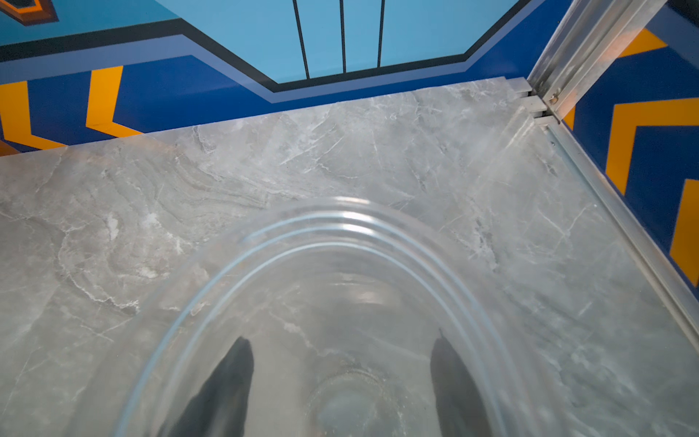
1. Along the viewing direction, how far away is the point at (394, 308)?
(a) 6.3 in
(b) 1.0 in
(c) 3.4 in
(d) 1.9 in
a
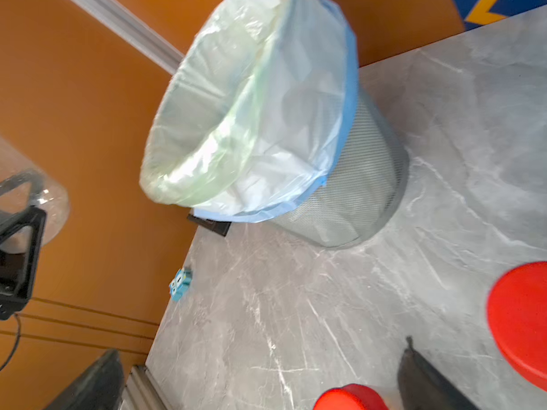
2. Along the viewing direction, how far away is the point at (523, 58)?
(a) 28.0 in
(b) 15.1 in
b
